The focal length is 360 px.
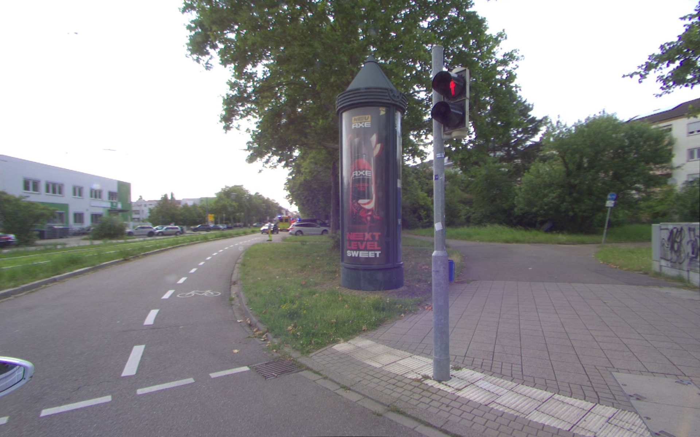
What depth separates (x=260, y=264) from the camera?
1185cm

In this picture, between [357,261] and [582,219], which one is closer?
[357,261]

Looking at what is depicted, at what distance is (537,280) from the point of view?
9700 mm

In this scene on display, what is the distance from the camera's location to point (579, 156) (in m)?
25.6

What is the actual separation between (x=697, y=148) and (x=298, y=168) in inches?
1789

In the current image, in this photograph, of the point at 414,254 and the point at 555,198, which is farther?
the point at 555,198

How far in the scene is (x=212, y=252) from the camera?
17865mm

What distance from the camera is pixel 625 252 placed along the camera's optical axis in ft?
49.4

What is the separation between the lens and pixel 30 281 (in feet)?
27.8

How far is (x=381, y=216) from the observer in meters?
8.04

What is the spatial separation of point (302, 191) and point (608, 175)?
2566 cm

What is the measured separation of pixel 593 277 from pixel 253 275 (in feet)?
30.5

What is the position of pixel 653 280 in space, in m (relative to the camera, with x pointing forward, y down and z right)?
(9.17, 1.37, 7.76)

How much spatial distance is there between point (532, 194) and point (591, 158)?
198 inches

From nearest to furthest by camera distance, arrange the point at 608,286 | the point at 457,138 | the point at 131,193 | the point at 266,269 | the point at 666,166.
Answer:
the point at 457,138 < the point at 608,286 < the point at 266,269 < the point at 666,166 < the point at 131,193

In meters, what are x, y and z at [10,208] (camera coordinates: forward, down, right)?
(29.42, -1.34, -27.96)

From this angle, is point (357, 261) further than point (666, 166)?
No

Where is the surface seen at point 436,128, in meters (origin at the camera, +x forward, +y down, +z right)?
(3.53, -0.92, 0.85)

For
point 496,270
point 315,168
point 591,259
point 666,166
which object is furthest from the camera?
point 315,168

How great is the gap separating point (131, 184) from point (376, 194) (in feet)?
245

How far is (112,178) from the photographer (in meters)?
62.3

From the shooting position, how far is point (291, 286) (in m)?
7.94

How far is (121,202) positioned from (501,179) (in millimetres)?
64272
